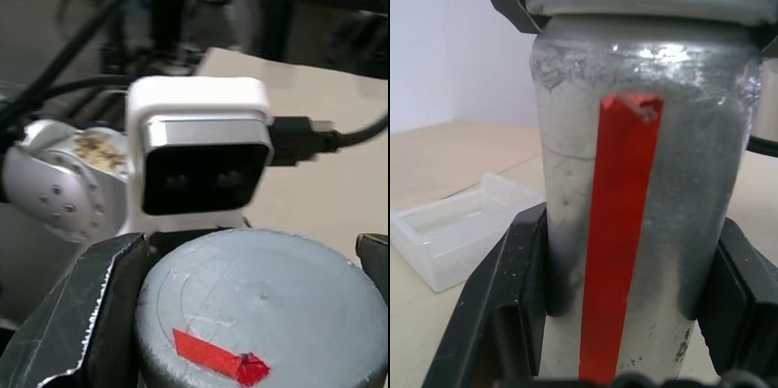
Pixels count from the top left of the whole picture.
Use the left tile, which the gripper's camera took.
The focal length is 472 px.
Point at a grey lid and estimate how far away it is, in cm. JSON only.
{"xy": [266, 322], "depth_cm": 7.9}
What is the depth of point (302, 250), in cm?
9.5
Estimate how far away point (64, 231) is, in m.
0.269
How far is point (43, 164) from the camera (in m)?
0.252
